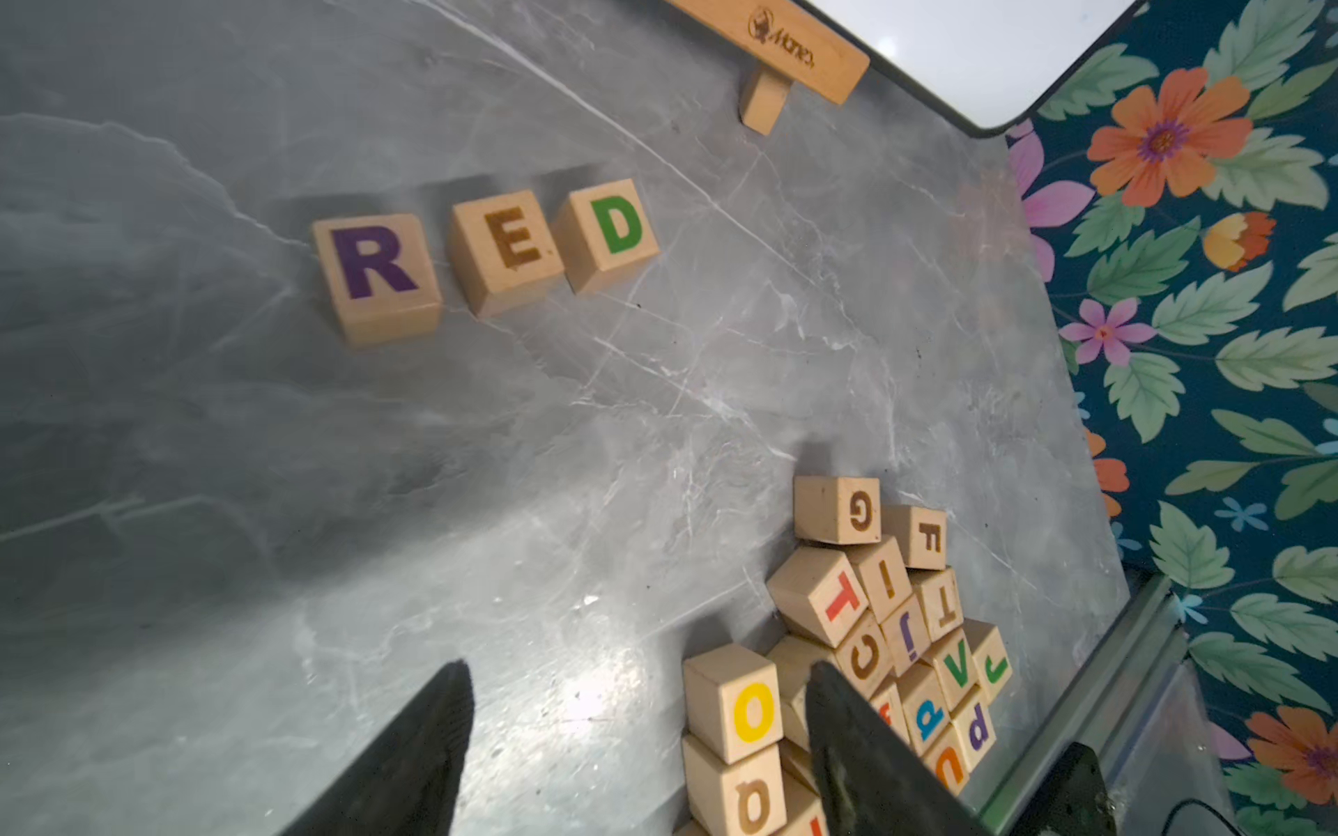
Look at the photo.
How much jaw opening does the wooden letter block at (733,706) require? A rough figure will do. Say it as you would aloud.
thirty-eight millimetres
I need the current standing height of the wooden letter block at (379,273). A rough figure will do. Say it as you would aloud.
thirty millimetres
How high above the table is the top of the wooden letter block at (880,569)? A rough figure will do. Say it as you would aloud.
thirty millimetres
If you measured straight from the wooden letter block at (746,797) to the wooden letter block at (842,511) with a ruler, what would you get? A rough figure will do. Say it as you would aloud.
one hundred seventeen millimetres
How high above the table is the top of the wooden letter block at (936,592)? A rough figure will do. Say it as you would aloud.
twenty-nine millimetres
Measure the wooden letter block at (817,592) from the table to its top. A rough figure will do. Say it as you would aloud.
twenty-nine millimetres
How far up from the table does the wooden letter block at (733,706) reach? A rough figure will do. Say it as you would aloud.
twenty-nine millimetres
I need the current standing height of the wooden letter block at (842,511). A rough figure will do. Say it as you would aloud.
thirty millimetres
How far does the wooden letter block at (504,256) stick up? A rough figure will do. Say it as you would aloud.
thirty millimetres
